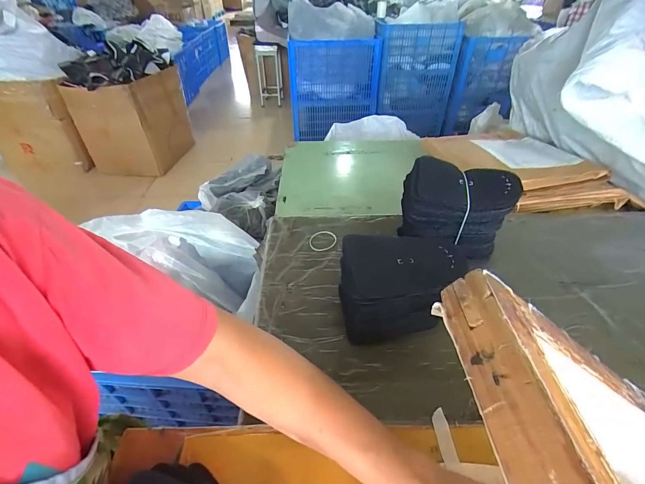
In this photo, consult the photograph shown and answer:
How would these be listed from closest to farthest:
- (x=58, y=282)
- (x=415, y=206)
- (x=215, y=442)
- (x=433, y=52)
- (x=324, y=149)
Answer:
(x=58, y=282) → (x=215, y=442) → (x=415, y=206) → (x=324, y=149) → (x=433, y=52)

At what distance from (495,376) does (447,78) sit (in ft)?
8.738

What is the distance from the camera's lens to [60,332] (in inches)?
7.70

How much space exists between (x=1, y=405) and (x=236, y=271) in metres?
0.735

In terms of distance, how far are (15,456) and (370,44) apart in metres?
2.527

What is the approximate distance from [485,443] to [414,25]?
2515 mm

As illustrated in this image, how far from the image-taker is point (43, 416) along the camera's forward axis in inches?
6.84

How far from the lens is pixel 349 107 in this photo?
2.392m

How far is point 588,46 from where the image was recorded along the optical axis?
72.8 cm

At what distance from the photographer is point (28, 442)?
6.43 inches

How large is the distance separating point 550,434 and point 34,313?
26.0 centimetres

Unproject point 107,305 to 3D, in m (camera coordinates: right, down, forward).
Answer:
(-0.141, 0.042, 0.211)

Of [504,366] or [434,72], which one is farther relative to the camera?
[434,72]

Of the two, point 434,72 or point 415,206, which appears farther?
point 434,72

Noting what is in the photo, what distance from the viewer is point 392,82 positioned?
239.1 centimetres

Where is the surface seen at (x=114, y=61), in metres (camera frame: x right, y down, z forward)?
(-1.241, -1.076, 1.913)

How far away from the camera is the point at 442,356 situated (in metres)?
0.443

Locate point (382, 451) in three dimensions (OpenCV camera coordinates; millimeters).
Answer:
(51, 177, 272)

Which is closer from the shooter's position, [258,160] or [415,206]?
[415,206]

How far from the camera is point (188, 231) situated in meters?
0.785

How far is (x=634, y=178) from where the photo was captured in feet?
2.083

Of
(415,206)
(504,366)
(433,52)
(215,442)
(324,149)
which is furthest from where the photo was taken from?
(433,52)

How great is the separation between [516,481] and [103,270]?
25.1 centimetres
